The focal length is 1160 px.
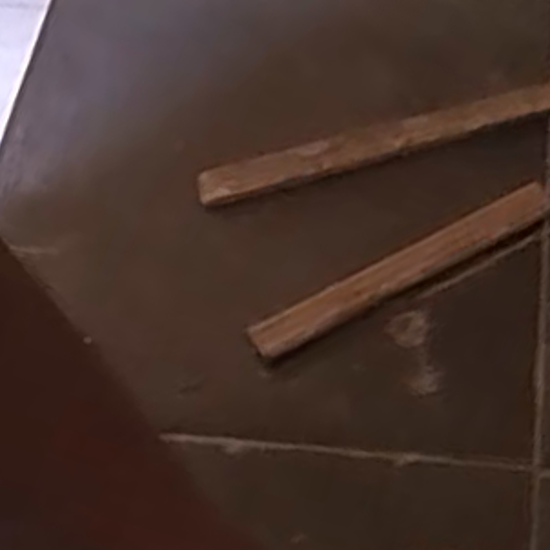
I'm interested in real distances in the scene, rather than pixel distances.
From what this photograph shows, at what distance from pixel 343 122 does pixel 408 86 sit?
0.05 m

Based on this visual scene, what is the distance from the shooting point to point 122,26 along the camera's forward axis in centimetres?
70.4

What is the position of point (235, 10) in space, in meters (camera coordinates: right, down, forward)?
(-0.023, -0.159, 0.699)

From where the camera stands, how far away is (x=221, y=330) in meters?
0.61

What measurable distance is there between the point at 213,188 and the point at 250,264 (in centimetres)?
5.1

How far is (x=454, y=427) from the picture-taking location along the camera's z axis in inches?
21.05

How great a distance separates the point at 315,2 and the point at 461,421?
0.939 ft

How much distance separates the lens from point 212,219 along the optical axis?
646 millimetres

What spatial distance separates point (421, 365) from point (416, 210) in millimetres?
115

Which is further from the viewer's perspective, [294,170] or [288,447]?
[294,170]

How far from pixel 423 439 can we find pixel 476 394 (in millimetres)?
34

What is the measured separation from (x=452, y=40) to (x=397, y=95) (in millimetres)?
47

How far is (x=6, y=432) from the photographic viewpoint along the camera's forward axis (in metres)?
0.30

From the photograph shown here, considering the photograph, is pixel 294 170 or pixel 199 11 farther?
pixel 199 11

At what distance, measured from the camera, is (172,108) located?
0.68 m

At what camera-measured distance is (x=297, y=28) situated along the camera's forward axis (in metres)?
0.69

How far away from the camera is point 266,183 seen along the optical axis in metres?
0.61

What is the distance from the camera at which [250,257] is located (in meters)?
0.64

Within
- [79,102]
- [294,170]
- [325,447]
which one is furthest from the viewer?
[79,102]

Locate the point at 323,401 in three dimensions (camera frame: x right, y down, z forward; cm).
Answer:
(2.3, 6.0, 54.7)

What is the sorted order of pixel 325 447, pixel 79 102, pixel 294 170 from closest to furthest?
pixel 325 447 < pixel 294 170 < pixel 79 102

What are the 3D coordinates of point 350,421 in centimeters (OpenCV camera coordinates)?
(3.6, 6.9, 54.2)
